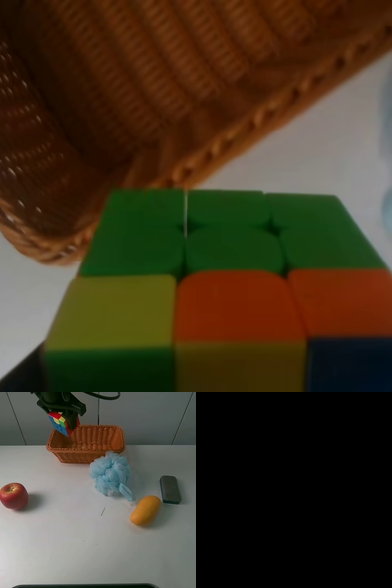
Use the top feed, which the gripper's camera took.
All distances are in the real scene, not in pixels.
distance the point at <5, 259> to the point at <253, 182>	18.8 centimetres.
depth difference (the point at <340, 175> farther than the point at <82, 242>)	7.5 centimetres.
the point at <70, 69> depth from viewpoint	32.7 centimetres.
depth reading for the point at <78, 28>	32.3 centimetres.
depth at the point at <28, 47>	32.9 centimetres.
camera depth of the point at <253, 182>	32.8 centimetres.
